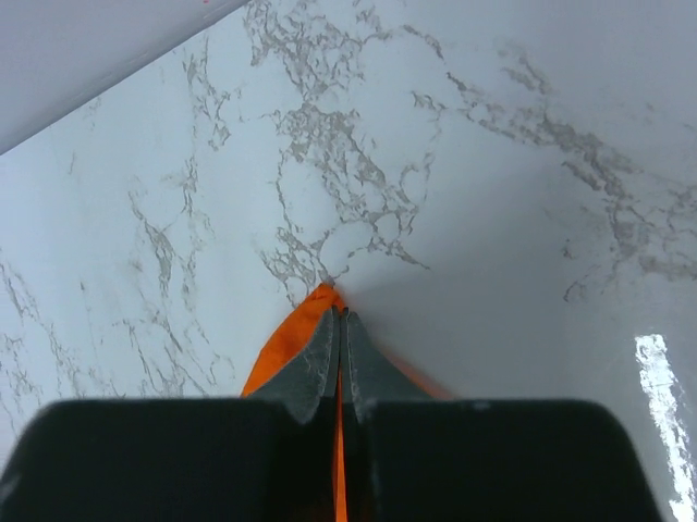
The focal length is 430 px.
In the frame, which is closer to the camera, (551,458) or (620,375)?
(551,458)

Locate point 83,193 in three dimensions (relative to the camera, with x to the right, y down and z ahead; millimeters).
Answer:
(-140, -37, 224)

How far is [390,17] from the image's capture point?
0.14 meters

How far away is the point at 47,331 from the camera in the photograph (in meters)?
0.26

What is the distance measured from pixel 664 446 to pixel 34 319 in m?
0.32

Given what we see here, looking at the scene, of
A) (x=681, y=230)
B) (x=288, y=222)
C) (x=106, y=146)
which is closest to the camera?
(x=681, y=230)

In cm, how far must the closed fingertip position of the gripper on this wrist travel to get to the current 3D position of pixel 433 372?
3.6

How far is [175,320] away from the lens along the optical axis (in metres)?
0.20

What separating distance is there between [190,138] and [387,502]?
18.3 centimetres

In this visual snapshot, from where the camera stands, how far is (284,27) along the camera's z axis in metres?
0.15

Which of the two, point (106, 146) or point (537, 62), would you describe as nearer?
point (537, 62)

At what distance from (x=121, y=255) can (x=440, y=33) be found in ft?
0.59

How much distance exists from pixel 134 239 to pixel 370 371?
163mm

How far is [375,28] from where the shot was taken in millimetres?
138

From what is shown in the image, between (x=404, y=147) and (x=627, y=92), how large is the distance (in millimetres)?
61

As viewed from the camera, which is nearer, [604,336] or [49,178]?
[604,336]

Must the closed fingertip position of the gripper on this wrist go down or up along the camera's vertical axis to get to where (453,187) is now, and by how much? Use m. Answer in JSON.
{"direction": "up", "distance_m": 0.044}

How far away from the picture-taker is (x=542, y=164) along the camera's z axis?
4.69 inches

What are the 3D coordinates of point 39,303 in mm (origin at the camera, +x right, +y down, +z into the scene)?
(-188, 26, 258)

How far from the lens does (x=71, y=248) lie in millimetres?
235

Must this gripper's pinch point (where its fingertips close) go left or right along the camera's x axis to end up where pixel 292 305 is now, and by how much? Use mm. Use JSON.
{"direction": "left", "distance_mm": 19}

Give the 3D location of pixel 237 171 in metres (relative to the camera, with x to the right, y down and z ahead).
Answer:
(-0.044, -0.037, 0.172)

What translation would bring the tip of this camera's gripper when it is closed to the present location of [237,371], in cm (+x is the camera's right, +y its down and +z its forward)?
(-4.5, 2.7, 3.4)

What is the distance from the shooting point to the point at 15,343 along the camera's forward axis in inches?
10.92

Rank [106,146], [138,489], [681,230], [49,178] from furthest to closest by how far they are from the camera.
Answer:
[49,178] → [106,146] → [681,230] → [138,489]

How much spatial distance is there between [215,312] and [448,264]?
0.11 meters

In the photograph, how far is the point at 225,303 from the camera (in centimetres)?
18.3
